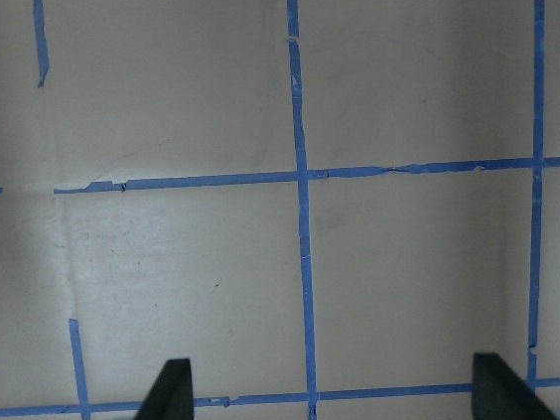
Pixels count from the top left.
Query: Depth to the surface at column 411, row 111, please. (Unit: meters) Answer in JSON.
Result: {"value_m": 0.442}
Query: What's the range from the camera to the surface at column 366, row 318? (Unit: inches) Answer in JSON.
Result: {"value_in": 18.9}
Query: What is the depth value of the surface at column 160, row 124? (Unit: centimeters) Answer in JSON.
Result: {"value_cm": 45.2}
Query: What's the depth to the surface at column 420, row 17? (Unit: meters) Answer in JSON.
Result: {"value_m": 0.427}
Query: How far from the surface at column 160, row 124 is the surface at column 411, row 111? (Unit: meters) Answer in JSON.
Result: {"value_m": 0.246}
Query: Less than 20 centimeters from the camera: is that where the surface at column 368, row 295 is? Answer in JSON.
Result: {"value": false}
